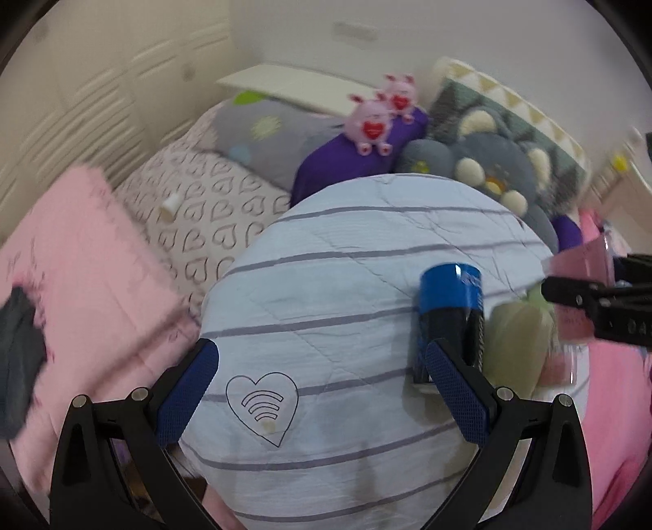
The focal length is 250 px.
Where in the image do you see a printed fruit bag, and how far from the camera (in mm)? no printed fruit bag in this image
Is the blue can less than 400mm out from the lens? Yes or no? yes
